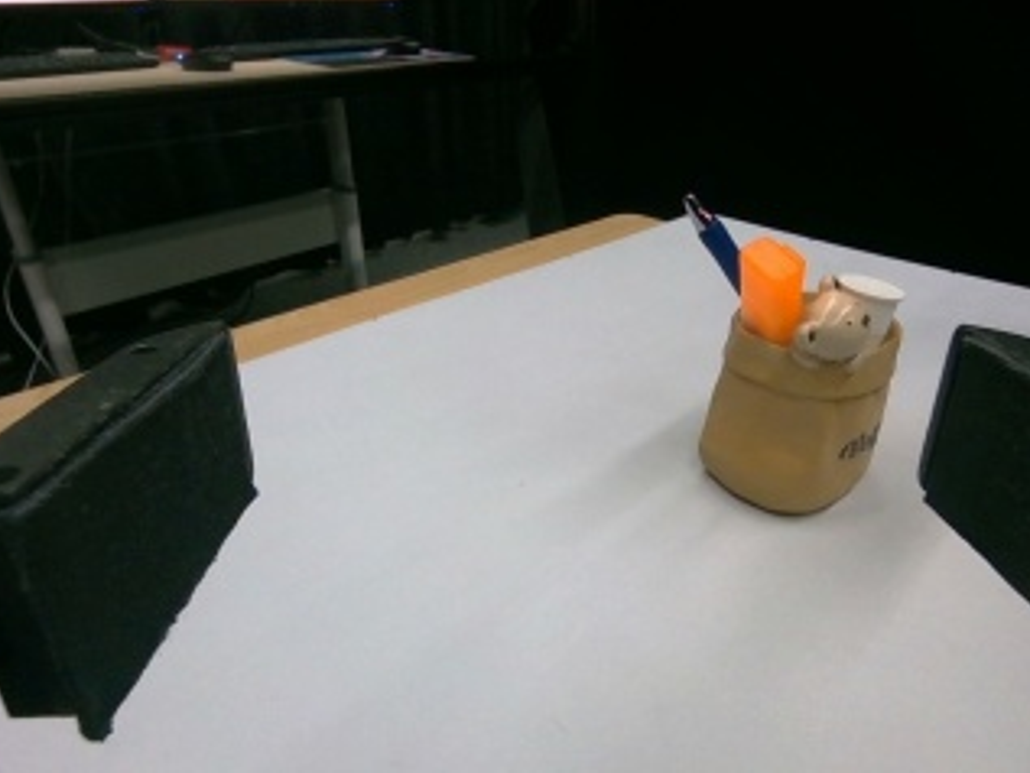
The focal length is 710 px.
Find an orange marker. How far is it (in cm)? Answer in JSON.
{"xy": [768, 261], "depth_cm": 27.3}
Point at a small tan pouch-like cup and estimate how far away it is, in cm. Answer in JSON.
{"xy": [794, 420], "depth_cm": 29.5}
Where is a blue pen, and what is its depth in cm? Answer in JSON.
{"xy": [722, 245], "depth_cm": 31.3}
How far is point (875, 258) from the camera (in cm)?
61.9
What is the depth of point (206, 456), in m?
0.083
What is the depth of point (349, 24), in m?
2.137
